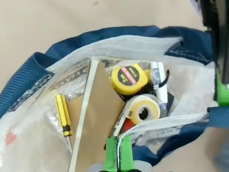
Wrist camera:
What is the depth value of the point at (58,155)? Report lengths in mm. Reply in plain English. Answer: From the viewpoint of this photo, the point at (58,155) is 356 mm away.
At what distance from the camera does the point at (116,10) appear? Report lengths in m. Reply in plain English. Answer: The z-distance from the camera to the point at (116,10) is 0.420 m.
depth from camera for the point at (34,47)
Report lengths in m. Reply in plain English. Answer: Along the camera's viewing axis, the point at (34,47) is 0.397 m out.
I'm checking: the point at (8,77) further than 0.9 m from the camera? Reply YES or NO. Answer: NO
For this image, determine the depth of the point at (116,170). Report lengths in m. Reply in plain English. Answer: Looking through the camera, the point at (116,170) is about 0.112 m away.
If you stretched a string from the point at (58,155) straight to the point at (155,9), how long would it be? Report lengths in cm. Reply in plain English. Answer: The real-world distance between the point at (58,155) and the point at (155,9) is approximately 36.5 cm.
